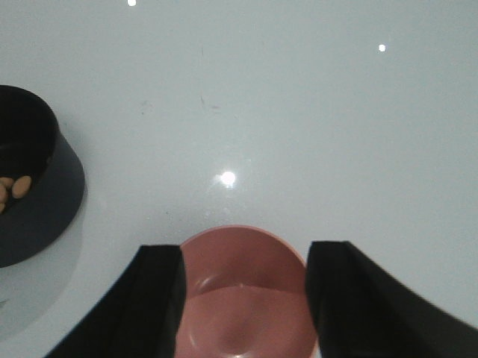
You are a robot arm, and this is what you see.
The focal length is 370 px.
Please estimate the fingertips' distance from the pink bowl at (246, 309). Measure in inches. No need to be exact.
9 inches
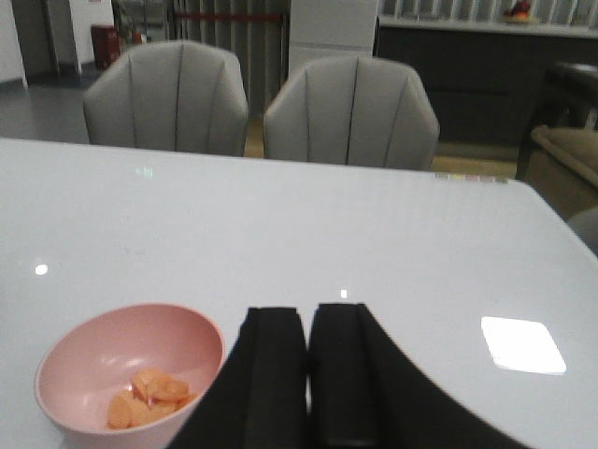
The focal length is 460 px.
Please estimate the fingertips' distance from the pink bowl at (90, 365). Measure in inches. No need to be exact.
13 inches
